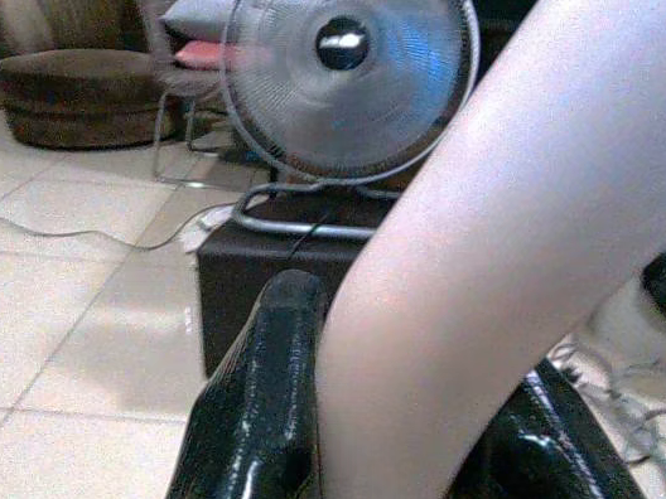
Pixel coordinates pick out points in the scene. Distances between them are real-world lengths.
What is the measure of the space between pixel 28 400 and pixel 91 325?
19.5 cm

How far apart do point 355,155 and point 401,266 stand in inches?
31.72

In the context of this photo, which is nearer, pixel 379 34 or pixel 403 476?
pixel 403 476

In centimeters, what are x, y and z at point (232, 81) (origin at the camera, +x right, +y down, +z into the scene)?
(-17.0, -28.5, 85.8)

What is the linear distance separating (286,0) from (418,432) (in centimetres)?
88.8

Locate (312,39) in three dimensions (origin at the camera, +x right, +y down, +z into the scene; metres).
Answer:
(-0.034, -0.341, 0.822)

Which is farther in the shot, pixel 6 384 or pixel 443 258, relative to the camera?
pixel 6 384

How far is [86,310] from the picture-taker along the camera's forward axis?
105.0cm

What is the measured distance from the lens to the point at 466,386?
0.059 m

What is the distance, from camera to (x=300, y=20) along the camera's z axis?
82.8cm

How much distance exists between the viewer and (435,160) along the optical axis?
6.2 centimetres

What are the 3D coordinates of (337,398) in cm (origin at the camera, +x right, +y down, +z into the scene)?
(0.1, 1.9, 6.4)

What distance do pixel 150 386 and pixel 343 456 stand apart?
918mm

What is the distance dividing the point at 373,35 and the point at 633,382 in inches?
32.77

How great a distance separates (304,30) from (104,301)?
2.272ft

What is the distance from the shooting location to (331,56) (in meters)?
0.812

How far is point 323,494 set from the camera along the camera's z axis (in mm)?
65

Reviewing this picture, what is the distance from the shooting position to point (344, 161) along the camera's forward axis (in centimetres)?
85.4

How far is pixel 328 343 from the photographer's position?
6.7 cm

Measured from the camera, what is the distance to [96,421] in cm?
82.8
